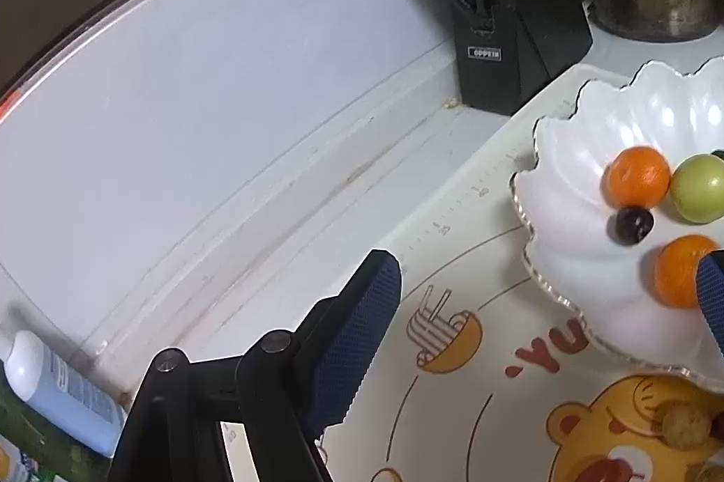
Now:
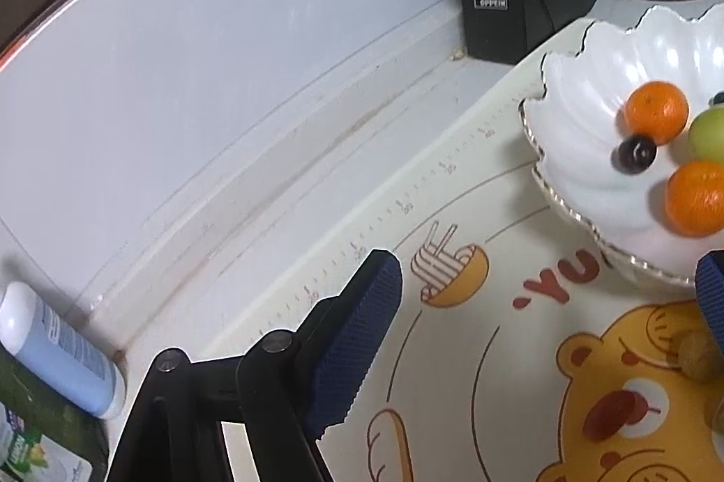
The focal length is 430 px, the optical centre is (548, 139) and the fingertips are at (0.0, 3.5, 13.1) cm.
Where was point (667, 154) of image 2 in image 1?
[659, 213]
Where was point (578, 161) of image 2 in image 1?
[570, 230]
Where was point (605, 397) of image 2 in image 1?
[592, 464]
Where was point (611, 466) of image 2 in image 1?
out of view
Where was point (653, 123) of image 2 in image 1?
[639, 194]
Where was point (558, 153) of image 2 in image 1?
[549, 225]
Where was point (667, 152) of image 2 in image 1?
[658, 212]
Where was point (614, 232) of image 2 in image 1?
[603, 306]
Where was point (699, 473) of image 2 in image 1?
out of view
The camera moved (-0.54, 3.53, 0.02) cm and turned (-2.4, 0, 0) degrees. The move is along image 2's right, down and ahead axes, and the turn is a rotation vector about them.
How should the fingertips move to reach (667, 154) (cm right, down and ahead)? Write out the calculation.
In image 1: (659, 213)
Lens distortion: too large to triangulate
Estimated depth ≈ 30.5 cm
Right of the camera ≈ 8.7 cm
Down from the camera ≈ 1.1 cm
From the fingertips = (right, down, depth) − fingertips = (8.7, 1.1, 30.5) − (0.0, 3.5, 13.1) = (8.7, -2.4, 17.4) cm
Between the fingers? no
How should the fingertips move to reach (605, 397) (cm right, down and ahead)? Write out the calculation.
In image 1: (592, 464)
Lens distortion: too large to triangulate
Estimated depth ≈ 18.8 cm
Right of the camera ≈ 2.9 cm
Down from the camera ≈ 13.1 cm
From the fingertips = (right, down, depth) − fingertips = (2.9, 13.1, 18.8) − (0.0, 3.5, 13.1) = (2.9, 9.6, 5.7) cm
Between the fingers? no
